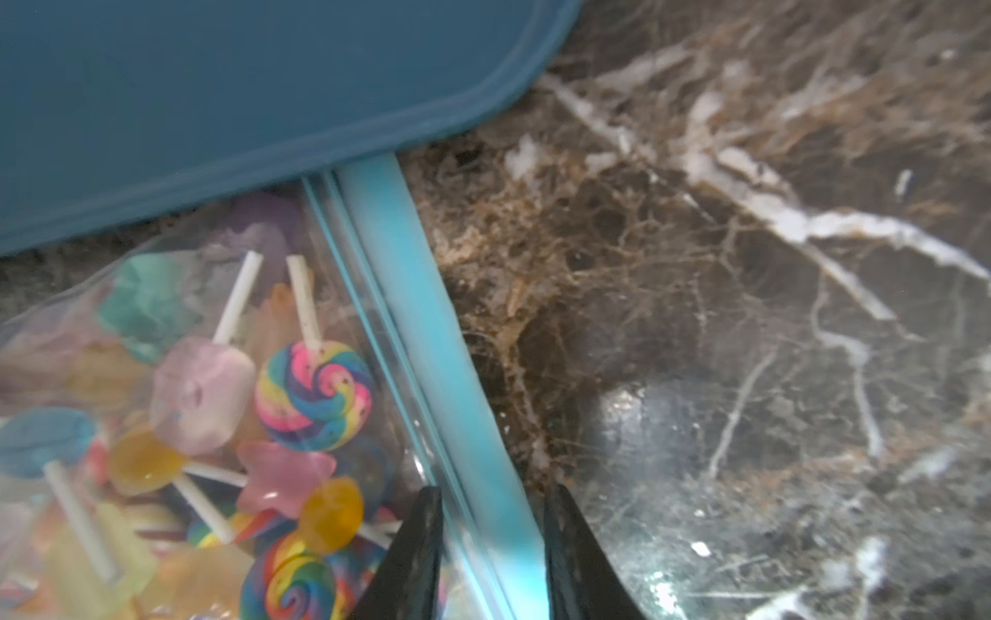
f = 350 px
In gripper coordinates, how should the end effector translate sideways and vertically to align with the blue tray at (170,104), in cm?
Left by 7.3cm, up by 9.2cm
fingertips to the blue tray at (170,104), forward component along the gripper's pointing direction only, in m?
0.028m
